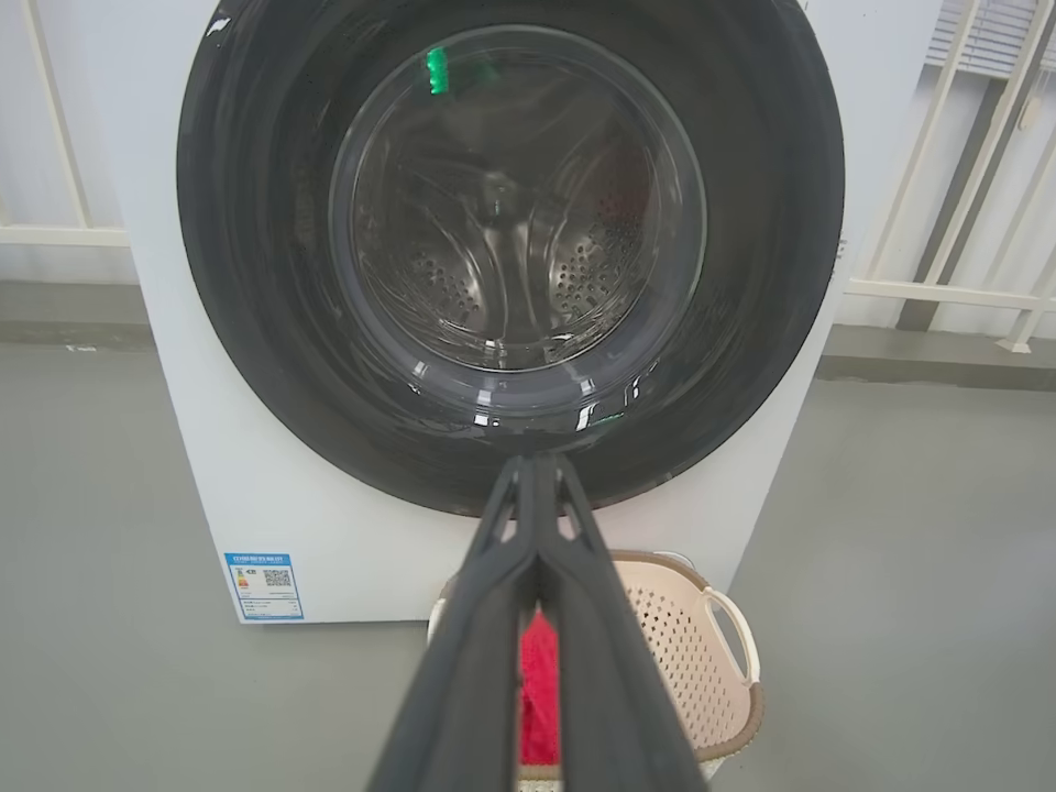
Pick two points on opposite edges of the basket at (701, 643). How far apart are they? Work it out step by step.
Real size ≈ 21.1 cm
Edges: (664, 554), (745, 747)
Size in pixels = √((745 - 664)² + (747 - 554)²) = 209 px
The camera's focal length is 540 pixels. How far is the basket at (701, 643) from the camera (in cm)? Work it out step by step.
Distance from the camera = focal length · real size / size in pixels = 540 · 21.1 / 209 = 54.5 cm
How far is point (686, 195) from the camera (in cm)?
43.9
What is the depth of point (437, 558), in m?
0.624
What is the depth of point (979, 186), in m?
1.336
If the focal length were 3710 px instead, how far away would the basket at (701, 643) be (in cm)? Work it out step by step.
Distance from the camera = focal length · real size / size in pixels = 3710 · 21.1 / 209 = 374.6 cm
